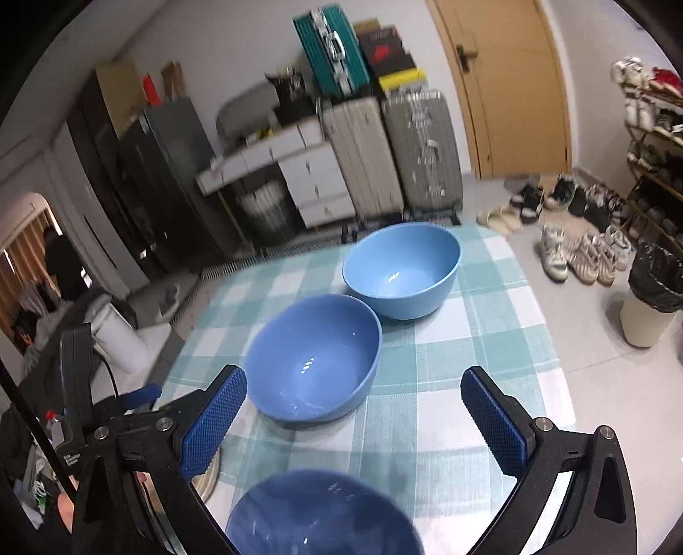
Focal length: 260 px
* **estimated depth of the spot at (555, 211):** 1150 millimeters.
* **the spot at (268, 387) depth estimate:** 292 millimeters.
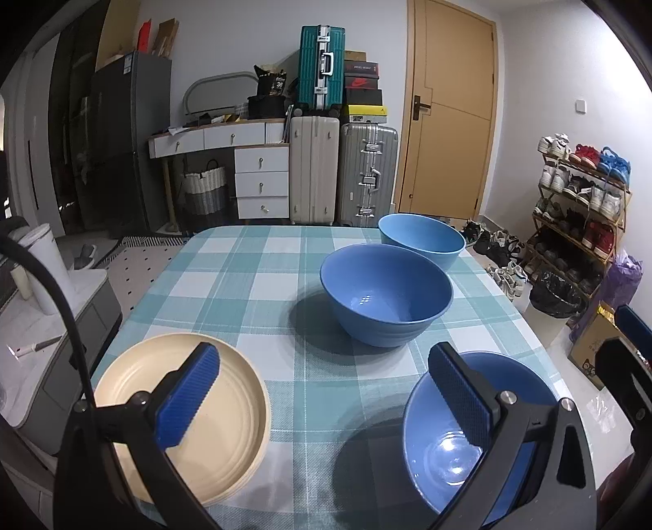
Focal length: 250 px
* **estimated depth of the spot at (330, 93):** 1236 millimeters.
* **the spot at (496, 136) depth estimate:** 1696 millimeters.
